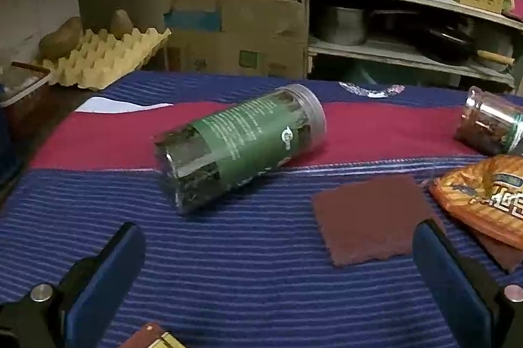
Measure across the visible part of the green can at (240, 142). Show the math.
Actual size: about 5.2 cm
Endpoints: (224, 109), (257, 175)
Size in the image = sqrt((257 - 224)^2 + (175 - 109)^2) = 74 px
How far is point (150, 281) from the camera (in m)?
0.173
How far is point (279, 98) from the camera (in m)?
0.252
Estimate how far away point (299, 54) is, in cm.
77.3
